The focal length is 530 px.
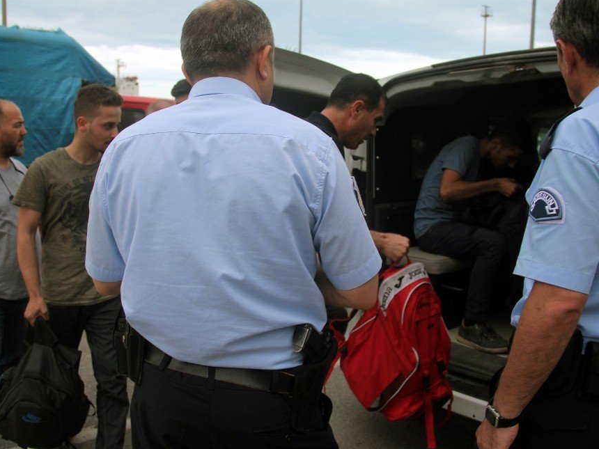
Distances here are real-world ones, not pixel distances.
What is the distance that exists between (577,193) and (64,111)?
7.35m

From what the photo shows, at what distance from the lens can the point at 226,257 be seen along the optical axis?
4.36ft

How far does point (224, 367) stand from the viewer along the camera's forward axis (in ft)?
4.60

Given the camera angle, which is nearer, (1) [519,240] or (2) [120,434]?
(2) [120,434]

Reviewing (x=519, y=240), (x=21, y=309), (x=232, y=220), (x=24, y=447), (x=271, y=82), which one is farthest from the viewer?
(x=519, y=240)

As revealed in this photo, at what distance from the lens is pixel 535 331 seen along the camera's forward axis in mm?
1385

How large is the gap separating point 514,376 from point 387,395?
135 cm

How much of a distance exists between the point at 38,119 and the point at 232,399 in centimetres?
699

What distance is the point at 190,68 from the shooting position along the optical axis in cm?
152

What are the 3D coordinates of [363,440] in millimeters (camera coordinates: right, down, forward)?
(401, 1345, 3302)

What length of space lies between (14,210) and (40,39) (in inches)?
203

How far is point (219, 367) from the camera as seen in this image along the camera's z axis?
4.61 feet

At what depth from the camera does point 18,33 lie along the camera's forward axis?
275 inches

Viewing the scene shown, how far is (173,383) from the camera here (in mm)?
1435

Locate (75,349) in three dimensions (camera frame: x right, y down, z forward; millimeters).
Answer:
(-1234, 687, 2891)

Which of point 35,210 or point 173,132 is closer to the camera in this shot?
point 173,132

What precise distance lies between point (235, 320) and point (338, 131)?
202 cm

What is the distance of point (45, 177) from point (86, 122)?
0.37m

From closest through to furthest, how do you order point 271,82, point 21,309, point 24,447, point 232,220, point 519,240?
point 232,220, point 271,82, point 24,447, point 21,309, point 519,240

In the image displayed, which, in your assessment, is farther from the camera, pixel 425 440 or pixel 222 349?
pixel 425 440

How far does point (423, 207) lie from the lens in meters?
3.87

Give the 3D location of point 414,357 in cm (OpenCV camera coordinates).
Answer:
(58, 67, 267)

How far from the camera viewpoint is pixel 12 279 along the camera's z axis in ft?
9.67
